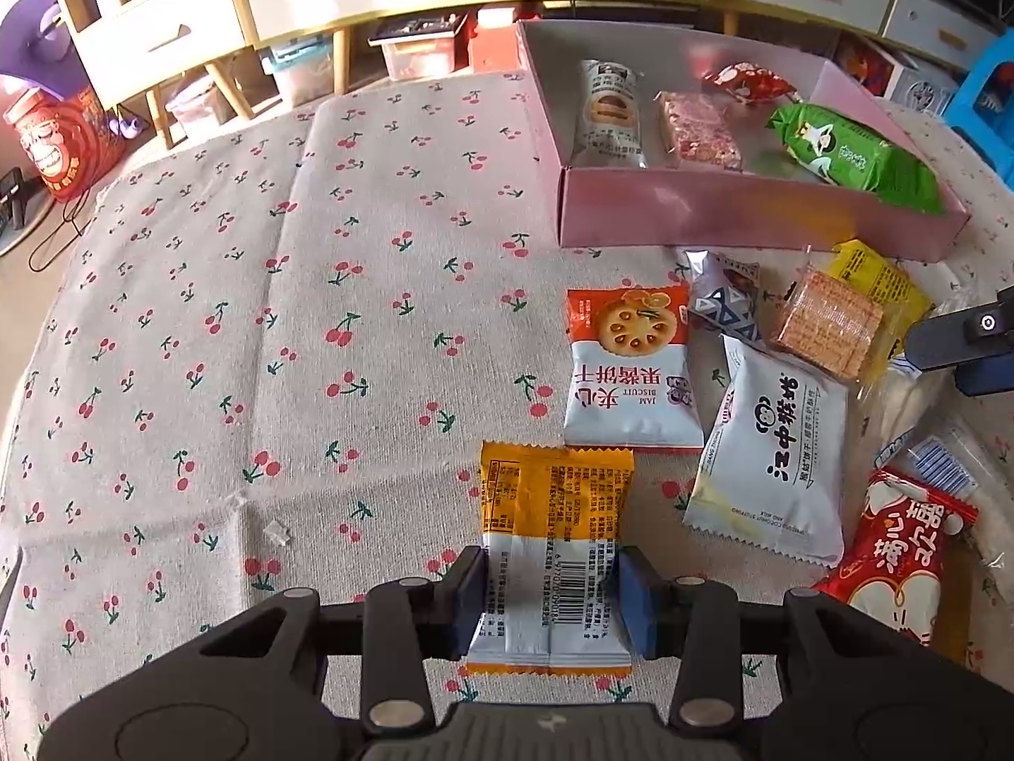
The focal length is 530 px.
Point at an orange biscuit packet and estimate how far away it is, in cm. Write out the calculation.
Location: (549, 504)
Opposite edges: (548, 672), (560, 449)
Span in the image = sqrt((560 - 548)^2 + (672 - 449)^2) = 223 px
Real span ≈ 6.1 cm
Depth = focal length * real span / span in the image = 530 * 6.1 / 223 = 14.5 cm
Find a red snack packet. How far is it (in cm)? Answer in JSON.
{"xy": [886, 576], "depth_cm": 14.7}
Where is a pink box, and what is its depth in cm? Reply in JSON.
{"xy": [599, 207], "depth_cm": 20.7}
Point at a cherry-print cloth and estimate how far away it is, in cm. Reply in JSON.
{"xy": [298, 319], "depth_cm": 21.1}
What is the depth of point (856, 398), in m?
0.202
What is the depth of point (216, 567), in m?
0.163
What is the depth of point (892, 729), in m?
0.049
